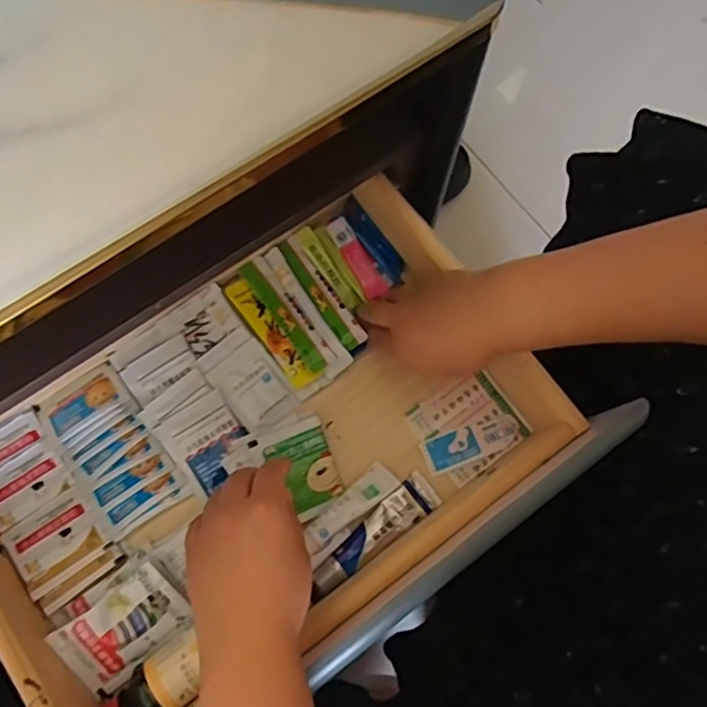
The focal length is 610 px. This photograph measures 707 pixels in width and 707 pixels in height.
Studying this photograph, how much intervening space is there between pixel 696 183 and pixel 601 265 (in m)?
0.152

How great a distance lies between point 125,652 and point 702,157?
1.785 ft

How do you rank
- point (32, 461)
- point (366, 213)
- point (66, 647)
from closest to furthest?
point (66, 647) < point (32, 461) < point (366, 213)

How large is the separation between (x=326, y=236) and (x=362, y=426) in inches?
6.59

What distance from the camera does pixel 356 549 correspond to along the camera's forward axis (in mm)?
461

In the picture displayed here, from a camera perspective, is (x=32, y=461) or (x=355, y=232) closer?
(x=32, y=461)

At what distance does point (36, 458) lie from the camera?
47.7cm

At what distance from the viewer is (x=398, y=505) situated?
480 millimetres

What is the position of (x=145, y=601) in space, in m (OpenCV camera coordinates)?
(-0.150, 0.179, 0.440)

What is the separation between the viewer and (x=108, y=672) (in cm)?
43.9

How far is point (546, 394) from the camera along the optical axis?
45.5 cm

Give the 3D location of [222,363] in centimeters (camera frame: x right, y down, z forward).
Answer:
(-10.8, 0.8, 50.1)

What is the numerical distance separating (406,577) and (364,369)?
16.7cm

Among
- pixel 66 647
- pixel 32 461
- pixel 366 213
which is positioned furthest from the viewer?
pixel 366 213

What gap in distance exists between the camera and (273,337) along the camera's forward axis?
0.501 m

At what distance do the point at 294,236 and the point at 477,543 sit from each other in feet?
0.952

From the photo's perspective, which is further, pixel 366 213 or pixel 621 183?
pixel 366 213

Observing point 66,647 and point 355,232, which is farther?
point 355,232

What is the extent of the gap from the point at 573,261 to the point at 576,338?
4.9 centimetres

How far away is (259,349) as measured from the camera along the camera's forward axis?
0.505m

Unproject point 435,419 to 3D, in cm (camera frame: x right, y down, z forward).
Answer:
(6.8, 5.5, 50.4)

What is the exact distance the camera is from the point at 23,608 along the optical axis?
16.80 inches

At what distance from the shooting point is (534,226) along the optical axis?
36.96 inches
